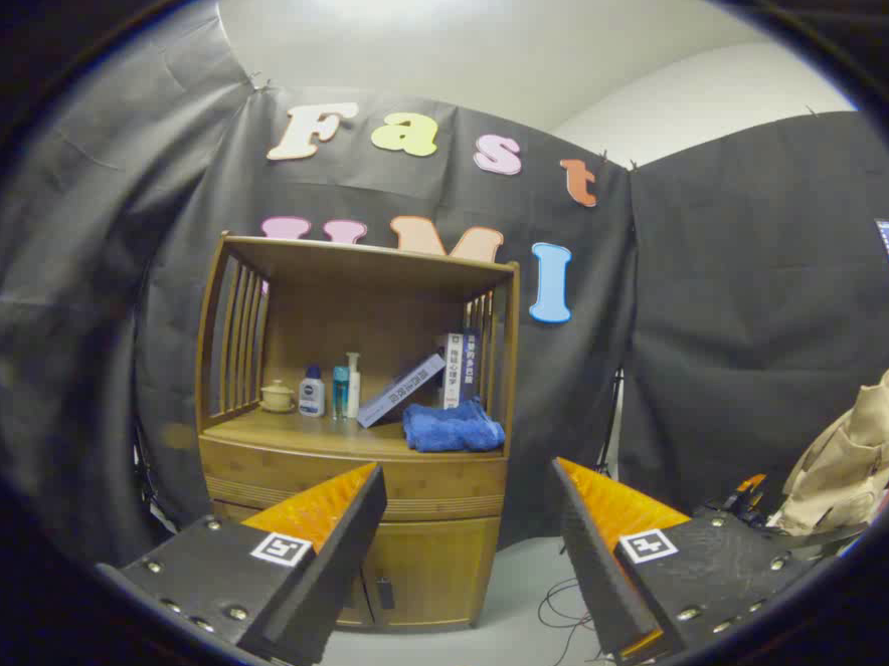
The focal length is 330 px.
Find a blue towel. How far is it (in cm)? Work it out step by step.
Pixel: (457, 429)
Endpoints: (405, 432), (496, 423)
Size in pixels = sqrt((496 - 405)**2 + (432 - 423)**2) = 91 px
Real size ~ 15.7 cm
Depth = focal length * real size / size in pixels = 330 * 15.7 / 91 = 56.9 cm
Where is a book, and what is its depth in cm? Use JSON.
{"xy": [407, 384], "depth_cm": 68.8}
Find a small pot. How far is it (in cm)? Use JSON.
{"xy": [278, 396], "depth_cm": 65.2}
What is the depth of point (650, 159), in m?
1.11
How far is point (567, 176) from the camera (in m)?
1.08
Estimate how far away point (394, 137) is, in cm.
85.8
